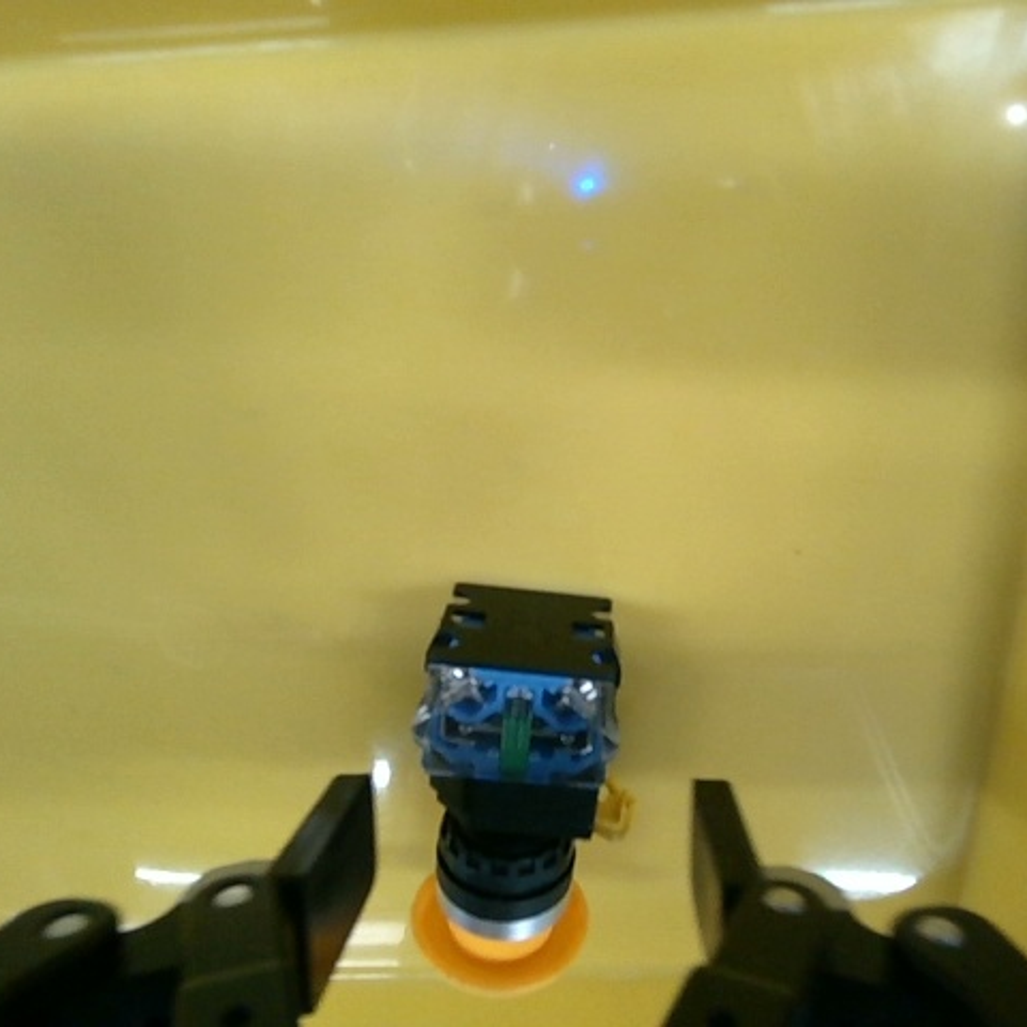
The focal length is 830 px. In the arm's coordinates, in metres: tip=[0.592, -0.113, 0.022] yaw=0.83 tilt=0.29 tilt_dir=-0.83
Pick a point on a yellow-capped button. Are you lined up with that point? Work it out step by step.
Yellow-capped button: pixel (518, 730)
Going straight down, the gripper lands at: (537, 818)
Offset right in the image ≈ -0.002 m
Offset up in the image ≈ 0.027 m
Image right, in the arm's axes = (cos(yaw), sin(yaw)) = (cos(0.83), sin(0.83)) = (0.675, 0.738)
Image up, in the arm's axes = (-sin(yaw), cos(yaw)) = (-0.738, 0.675)
Move = offset right × image right + offset up × image up = -0.002 × (0.675, 0.738) + 0.027 × (-0.738, 0.675) = (-0.021, 0.017) m
New position = tip + move = (0.592, -0.113) + (-0.021, 0.017) = (0.571, -0.096) m
Distance to move = √((-0.021)² + 0.017²) = 0.027 m
Lined up (within 0.02 m)? 0.027 ≥ 0.02, so no
